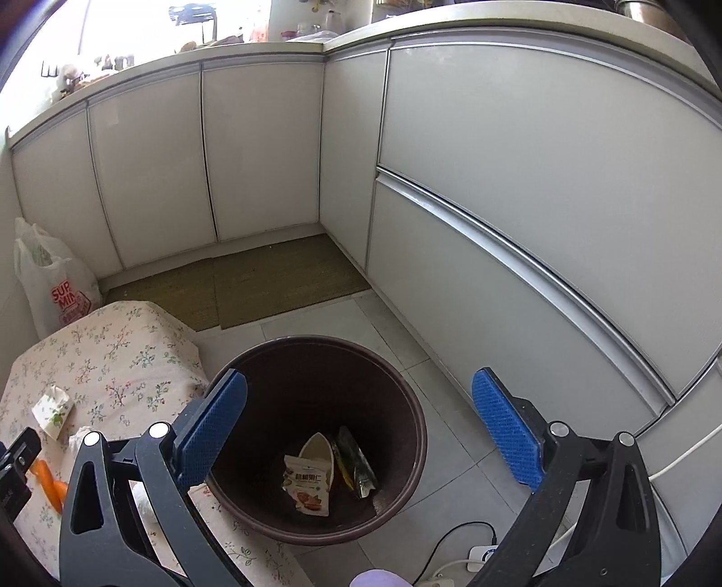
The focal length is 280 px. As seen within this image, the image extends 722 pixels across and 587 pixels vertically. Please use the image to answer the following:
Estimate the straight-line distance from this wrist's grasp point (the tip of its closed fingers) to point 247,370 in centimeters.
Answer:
25.8

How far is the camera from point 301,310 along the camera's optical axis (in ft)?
2.67

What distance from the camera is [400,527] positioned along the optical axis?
382 millimetres

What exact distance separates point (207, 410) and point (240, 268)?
0.96 m

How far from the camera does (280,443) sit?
0.43 m

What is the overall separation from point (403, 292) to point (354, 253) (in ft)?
0.85

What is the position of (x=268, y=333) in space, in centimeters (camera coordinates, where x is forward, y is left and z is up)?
(73.2, 25.7, -10.6)

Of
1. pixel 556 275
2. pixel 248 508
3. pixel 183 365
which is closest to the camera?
pixel 248 508

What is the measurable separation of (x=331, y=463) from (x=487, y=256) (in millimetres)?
428

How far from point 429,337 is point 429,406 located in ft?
0.54

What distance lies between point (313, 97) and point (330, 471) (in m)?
1.02

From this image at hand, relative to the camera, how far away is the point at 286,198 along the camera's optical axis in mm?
951

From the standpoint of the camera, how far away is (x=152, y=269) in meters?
0.83

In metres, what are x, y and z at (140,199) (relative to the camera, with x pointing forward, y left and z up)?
(0.661, 0.728, 0.314)

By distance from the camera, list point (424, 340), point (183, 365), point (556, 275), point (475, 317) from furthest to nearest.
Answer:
point (424, 340) > point (475, 317) > point (183, 365) > point (556, 275)

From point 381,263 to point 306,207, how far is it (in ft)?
1.51

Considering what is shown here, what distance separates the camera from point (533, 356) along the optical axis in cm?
36.3

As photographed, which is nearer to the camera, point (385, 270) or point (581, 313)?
point (581, 313)

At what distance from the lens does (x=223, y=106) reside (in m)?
0.64

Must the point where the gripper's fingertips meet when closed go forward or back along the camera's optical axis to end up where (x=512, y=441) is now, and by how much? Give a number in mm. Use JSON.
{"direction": "back", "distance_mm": 60}

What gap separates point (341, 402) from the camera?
428 mm

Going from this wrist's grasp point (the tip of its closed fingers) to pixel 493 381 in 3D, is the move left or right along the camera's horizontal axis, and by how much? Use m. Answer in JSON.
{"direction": "right", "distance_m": 0.047}

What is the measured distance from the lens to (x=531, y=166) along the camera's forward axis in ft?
0.96

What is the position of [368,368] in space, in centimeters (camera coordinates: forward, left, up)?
(35.4, -0.9, -9.5)

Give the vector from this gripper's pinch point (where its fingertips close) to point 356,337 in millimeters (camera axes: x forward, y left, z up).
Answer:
(625, 15, -78)

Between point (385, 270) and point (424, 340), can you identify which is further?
point (385, 270)

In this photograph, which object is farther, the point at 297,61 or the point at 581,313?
the point at 297,61
